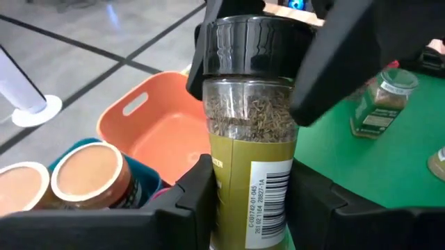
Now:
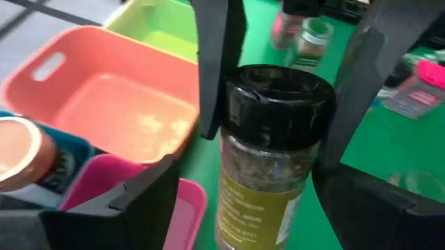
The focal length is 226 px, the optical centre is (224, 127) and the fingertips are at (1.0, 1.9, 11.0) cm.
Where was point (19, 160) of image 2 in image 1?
[103, 182]
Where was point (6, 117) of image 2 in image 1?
[100, 143]
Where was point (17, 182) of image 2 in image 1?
[95, 204]
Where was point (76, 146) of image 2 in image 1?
[146, 178]
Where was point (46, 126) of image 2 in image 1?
[126, 155]
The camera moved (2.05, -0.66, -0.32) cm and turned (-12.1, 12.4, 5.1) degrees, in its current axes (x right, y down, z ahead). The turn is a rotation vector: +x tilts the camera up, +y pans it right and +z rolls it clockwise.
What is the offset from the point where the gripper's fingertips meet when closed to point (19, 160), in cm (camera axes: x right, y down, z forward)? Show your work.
Match in image 1: (103, 182)
Lens distortion: small, but the point shifts too little to triangulate reliably
Depth ≈ 17.4 cm
Right of the camera ≈ -16.1 cm
Down from the camera ≈ 2.6 cm
Offset = (right, down, depth) − fingertips = (-16.1, 2.6, 17.4) − (1.0, 1.9, 11.0) = (-17.1, 0.7, 6.4) cm
Is that point where the fingertips would close? no
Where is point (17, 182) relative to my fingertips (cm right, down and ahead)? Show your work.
Match in image 1: (95, 204)
Lens distortion: small, but the point shifts too little to triangulate reliably
Depth ≈ 17.6 cm
Right of the camera ≈ -16.4 cm
Down from the camera ≈ 4.4 cm
Offset = (right, down, depth) − fingertips = (-16.4, 4.4, 17.6) − (1.0, 1.9, 11.0) = (-17.4, 2.5, 6.6) cm
Is that point where the fingertips would close? no
